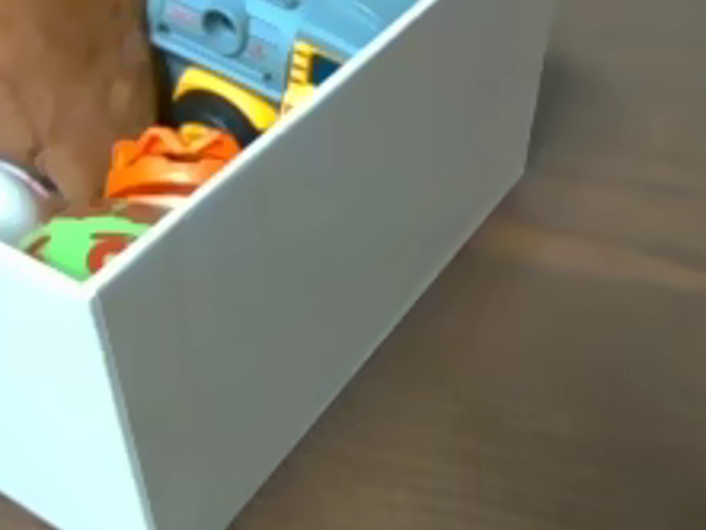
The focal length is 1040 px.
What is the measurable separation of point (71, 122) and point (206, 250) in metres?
0.12

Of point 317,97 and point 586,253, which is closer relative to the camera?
point 317,97

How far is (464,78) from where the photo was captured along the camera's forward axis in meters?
0.26

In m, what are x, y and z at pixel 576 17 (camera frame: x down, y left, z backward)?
(-0.099, -0.090, -0.420)

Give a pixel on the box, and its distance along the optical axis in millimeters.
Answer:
[161,371], 194 millimeters

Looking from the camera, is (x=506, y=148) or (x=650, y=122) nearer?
(x=506, y=148)

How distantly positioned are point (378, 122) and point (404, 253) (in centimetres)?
5.8

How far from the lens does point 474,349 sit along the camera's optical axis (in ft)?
0.96

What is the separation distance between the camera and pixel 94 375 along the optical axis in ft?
0.60

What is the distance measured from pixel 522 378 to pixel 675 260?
7.2cm

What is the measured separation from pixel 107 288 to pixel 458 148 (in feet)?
0.45

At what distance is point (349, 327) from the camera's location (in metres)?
0.27

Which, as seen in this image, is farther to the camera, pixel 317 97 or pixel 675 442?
pixel 675 442

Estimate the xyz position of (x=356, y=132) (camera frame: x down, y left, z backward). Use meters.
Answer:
(-0.028, -0.001, -0.222)

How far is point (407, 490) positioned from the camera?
0.855 ft

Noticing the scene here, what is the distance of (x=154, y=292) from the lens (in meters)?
0.18

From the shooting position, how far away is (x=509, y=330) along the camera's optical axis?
0.984 feet

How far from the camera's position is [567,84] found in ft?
1.27
